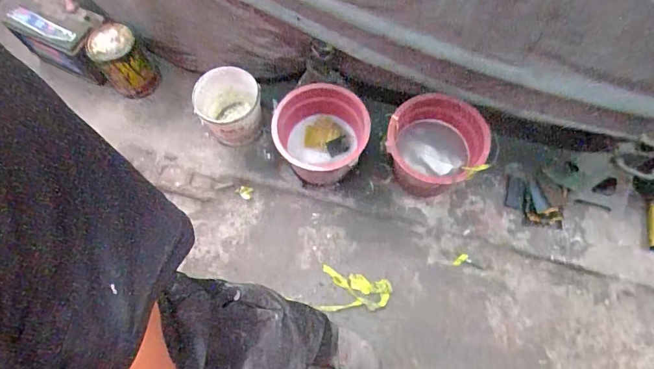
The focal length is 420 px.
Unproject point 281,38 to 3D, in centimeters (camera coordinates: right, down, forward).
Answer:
(-14.6, -46.7, 134.2)

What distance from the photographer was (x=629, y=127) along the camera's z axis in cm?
120.6

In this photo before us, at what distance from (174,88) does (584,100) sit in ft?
4.58

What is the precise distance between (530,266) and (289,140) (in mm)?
892

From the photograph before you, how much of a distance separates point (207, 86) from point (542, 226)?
124.6cm

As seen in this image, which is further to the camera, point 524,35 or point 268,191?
point 268,191

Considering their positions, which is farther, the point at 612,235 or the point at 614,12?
the point at 612,235

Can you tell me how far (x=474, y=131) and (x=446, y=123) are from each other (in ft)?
0.33

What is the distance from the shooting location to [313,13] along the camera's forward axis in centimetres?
119.2

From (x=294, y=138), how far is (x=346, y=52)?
33.4 centimetres

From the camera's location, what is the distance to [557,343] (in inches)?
50.70

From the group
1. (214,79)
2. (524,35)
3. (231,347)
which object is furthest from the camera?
(214,79)

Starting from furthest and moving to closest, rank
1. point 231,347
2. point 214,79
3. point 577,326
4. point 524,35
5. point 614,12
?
point 214,79, point 577,326, point 524,35, point 614,12, point 231,347

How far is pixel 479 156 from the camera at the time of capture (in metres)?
1.44

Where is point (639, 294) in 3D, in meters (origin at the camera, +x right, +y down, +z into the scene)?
(0.968, 0.341, 1.302)

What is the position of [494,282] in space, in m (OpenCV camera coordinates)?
(0.544, 0.317, 1.364)

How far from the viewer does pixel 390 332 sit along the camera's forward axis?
4.326 feet

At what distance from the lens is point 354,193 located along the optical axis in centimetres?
143.3

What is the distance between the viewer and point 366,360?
1.26 meters

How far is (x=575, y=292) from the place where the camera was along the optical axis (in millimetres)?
1320

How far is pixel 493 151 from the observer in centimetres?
141.4

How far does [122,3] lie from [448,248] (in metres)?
1.31

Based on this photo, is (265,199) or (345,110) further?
(265,199)
